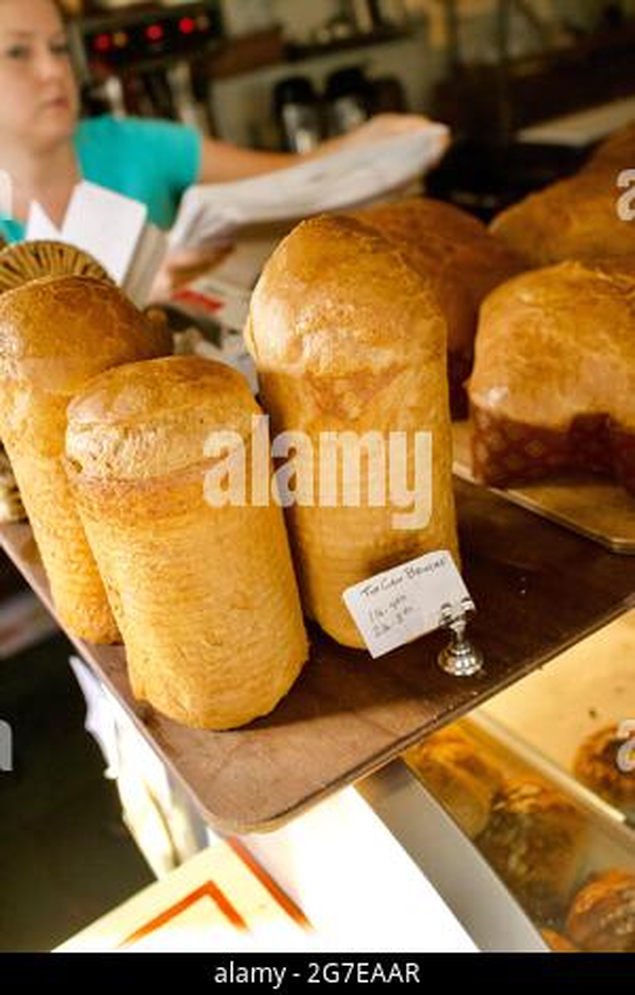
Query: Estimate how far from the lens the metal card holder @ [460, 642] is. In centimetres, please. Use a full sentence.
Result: The camera sees the metal card holder @ [460, 642] at a depth of 76.5 cm.
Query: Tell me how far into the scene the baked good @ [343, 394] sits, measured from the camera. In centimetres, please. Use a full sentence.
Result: The range from the camera to the baked good @ [343, 394] is 72.0 cm.
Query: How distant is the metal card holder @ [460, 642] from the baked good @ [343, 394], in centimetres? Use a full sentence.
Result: Measured in 3D, the distance from the baked good @ [343, 394] to the metal card holder @ [460, 642] is 15.1 cm.
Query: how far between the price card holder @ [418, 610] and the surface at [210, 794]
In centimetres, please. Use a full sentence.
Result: The Euclidean distance from the price card holder @ [418, 610] to the surface at [210, 794] measures 15.0 cm.
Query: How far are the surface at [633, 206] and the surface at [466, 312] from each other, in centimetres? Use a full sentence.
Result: A straight line from the surface at [633, 206] to the surface at [466, 312] would be 18.0 cm long.
